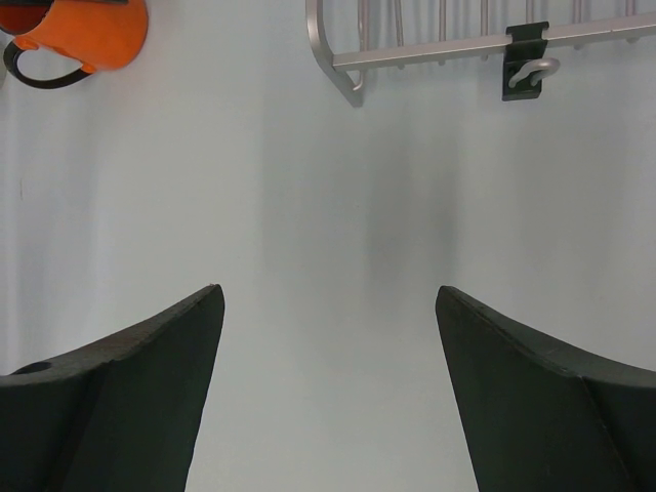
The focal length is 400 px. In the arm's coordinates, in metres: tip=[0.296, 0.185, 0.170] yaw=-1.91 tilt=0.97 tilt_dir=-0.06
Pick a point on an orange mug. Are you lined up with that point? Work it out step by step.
Orange mug: pixel (98, 33)
Where the gripper would land, going straight down: (410, 277)
Offset right in the image ≈ -0.245 m
Offset up in the image ≈ 0.203 m
Image right, in the arm's axes = (cos(yaw), sin(yaw)) = (cos(-1.91), sin(-1.91)) = (-0.333, -0.943)
Image up, in the arm's axes = (-sin(yaw), cos(yaw)) = (0.943, -0.333)
Move = offset right × image right + offset up × image up = -0.245 × (-0.333, -0.943) + 0.203 × (0.943, -0.333) = (0.273, 0.163) m
New position = tip + move = (0.296, 0.185) + (0.273, 0.163) = (0.569, 0.348) m
Length of the move = √(0.273² + 0.163²) = 0.318 m
Lined up (within 0.02 m)? 0.318 ≥ 0.02, so no
